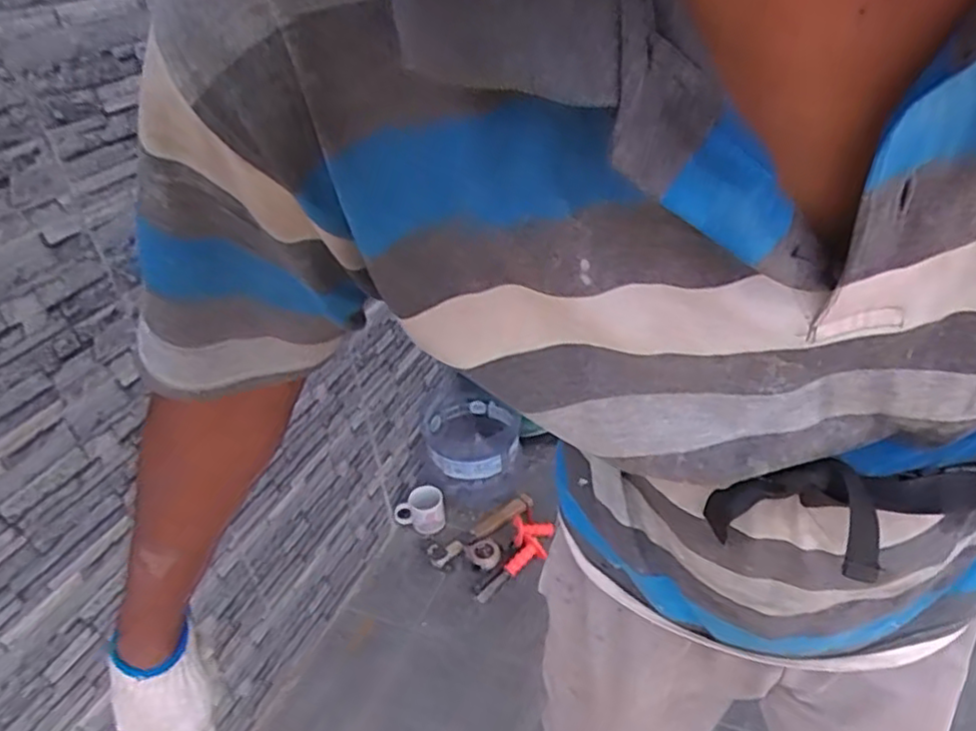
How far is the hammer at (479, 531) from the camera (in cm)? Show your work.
Edge pixels: (429, 560), (526, 494)
Real size across the line of sight: about 28.9 cm
Apparent size = sqrt((526 - 429)^2 + (560 - 494)^2) = 117 px
Focal length: about 680 px
Distance from the camera = focal length * real size / apparent size = 680 * 28.9 / 117 = 168.0 cm
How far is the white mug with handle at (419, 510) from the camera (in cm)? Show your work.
Edge pixels: (393, 511), (445, 511)
Real size across the line of sight: about 12.8 cm
Apparent size = 445 - 393 = 52 px
Distance from the camera = focal length * real size / apparent size = 680 * 12.8 / 52 = 167.4 cm
